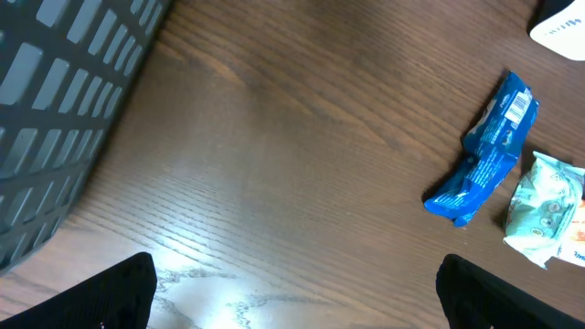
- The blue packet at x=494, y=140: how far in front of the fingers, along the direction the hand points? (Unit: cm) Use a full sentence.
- Moving straight along its axis, the tool tip reaches the level of the blue packet at x=494, y=140 after 20.8 cm.
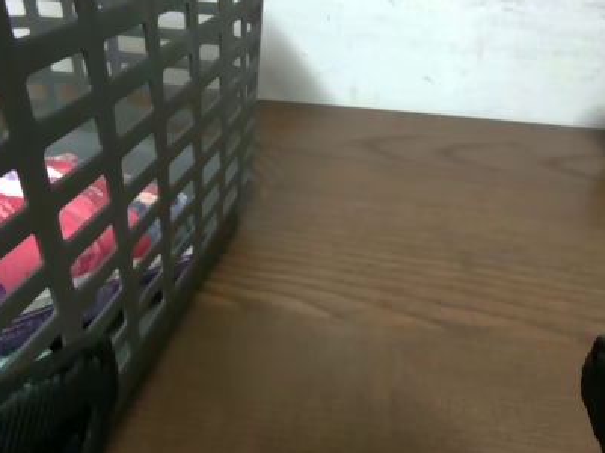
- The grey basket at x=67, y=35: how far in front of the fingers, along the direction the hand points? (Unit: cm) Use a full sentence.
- Moving straight along its axis, the tool tip reaches the level of the grey basket at x=67, y=35 after 8.2 cm.
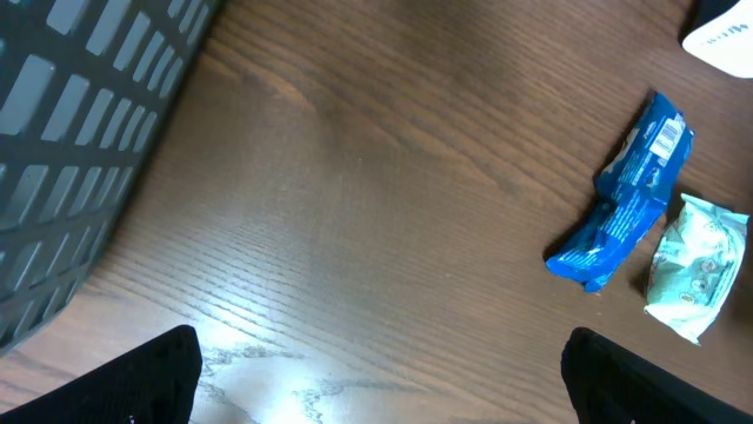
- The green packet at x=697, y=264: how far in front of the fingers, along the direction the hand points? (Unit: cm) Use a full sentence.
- Moving straight along its axis, the tool tip reaches the level of the green packet at x=697, y=264 after 20.2 cm.
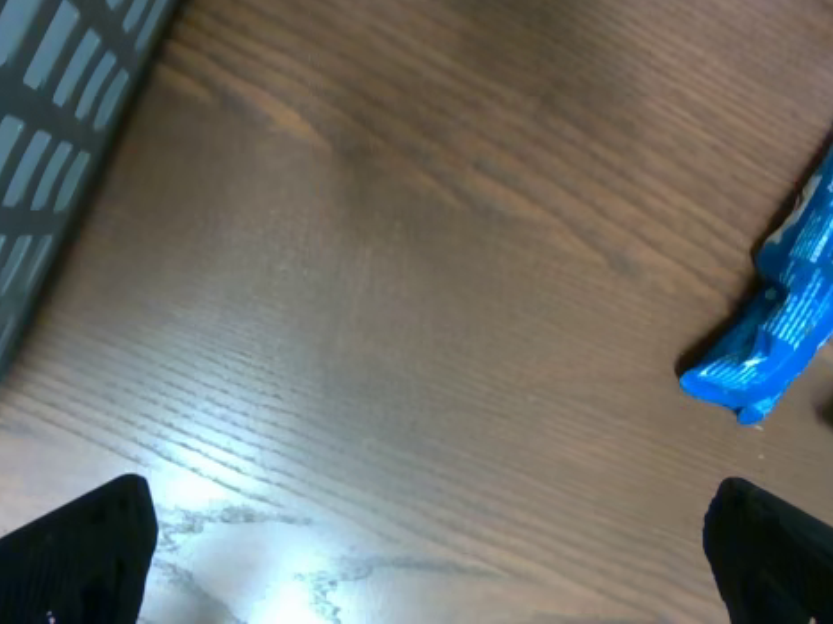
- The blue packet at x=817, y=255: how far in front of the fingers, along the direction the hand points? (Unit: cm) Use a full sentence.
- Moving straight along its axis, the tool tip reaches the level of the blue packet at x=817, y=255 after 20.8 cm.
